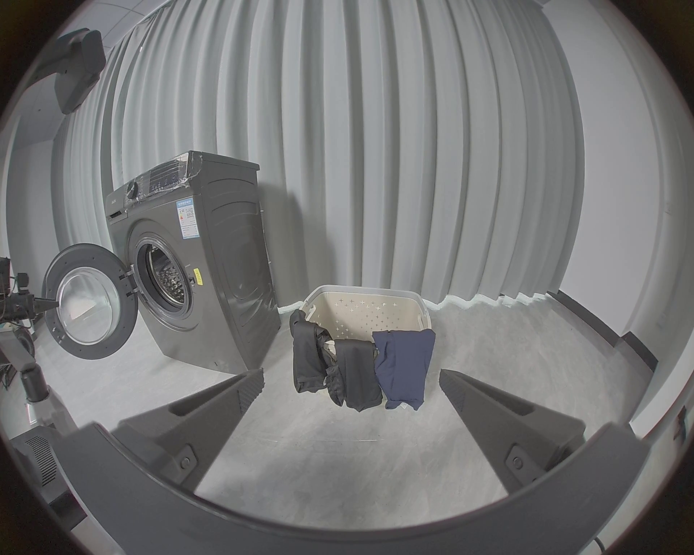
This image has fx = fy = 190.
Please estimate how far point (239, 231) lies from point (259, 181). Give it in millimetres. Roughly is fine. 389 mm.
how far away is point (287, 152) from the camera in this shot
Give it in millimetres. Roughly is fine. 853 mm.
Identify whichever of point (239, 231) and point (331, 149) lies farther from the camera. Point (331, 149).
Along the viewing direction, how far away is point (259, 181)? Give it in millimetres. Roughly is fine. 845 mm.
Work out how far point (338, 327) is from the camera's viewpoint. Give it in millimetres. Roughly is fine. 776 mm.
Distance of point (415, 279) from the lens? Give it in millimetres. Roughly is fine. 1105 mm.
